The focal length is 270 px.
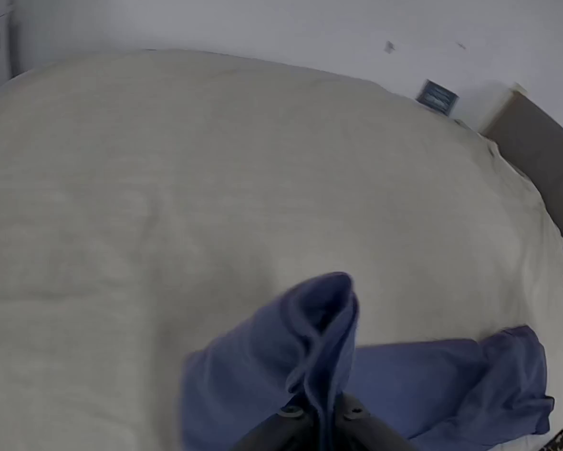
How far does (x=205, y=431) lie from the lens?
175 millimetres

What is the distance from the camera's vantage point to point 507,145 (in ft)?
2.72

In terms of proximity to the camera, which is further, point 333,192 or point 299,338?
point 333,192

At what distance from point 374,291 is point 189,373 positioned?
0.761 feet

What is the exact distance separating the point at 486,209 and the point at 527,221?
0.654ft

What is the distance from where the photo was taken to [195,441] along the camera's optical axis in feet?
0.56

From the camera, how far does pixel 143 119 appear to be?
0.46 metres

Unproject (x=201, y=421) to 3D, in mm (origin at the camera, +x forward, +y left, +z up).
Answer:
(181, 75, -157)

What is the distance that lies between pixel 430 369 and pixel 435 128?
2.680ft

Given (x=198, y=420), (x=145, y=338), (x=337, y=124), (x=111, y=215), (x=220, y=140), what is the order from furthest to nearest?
1. (x=337, y=124)
2. (x=220, y=140)
3. (x=111, y=215)
4. (x=145, y=338)
5. (x=198, y=420)

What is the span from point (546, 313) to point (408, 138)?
542 millimetres

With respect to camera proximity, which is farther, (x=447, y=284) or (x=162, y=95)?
(x=162, y=95)

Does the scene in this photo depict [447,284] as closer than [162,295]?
No

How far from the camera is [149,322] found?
0.24m

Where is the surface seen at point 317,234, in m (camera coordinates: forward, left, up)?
(0.352, -0.046, -0.012)

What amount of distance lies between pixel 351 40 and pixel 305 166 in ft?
2.55

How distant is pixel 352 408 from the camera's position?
0.08 m

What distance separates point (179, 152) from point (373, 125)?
1.535 ft

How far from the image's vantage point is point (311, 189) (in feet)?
1.34

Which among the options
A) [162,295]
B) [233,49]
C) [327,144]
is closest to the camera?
[162,295]

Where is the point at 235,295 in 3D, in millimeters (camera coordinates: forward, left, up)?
(274, 49, -72)

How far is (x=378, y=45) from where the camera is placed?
874mm

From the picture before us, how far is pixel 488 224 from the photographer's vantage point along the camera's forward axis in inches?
18.88
